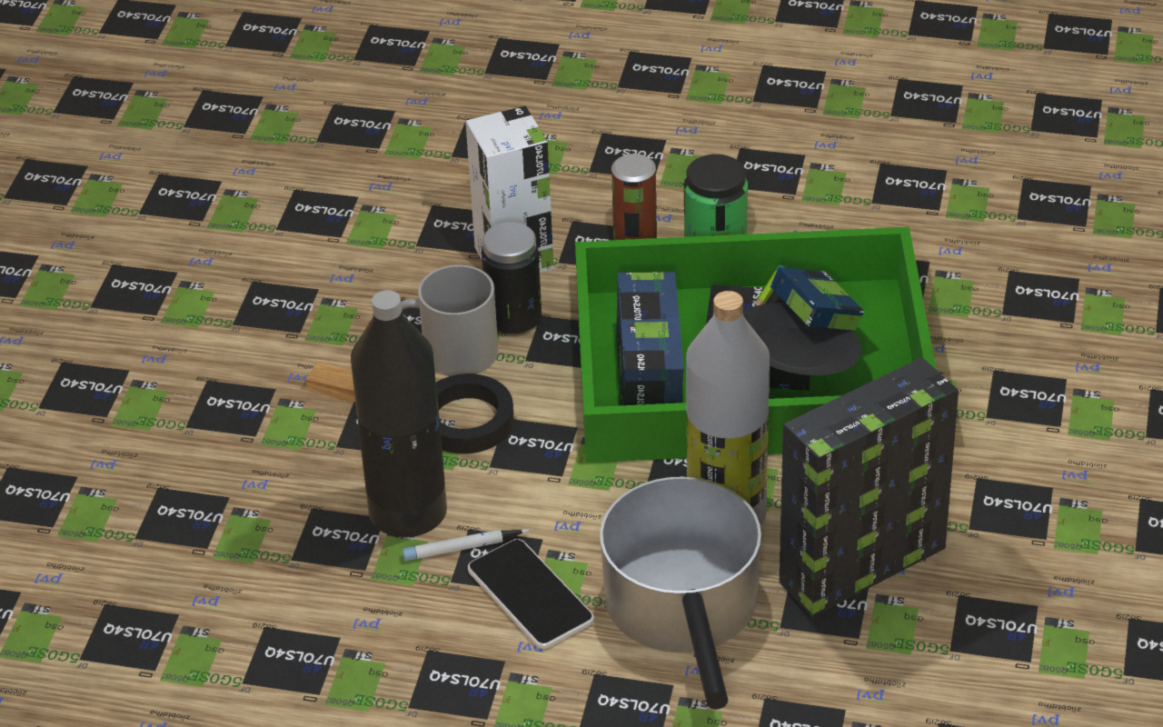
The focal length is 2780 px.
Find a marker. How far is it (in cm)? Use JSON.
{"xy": [459, 543], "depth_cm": 304.2}
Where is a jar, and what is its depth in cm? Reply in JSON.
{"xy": [715, 197], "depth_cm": 332.5}
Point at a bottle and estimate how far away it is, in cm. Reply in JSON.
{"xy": [398, 423], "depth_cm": 295.1}
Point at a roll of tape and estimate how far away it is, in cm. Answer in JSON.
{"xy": [482, 433], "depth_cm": 315.3}
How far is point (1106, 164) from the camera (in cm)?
351.5
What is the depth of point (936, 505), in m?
2.971
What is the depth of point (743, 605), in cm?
292.8
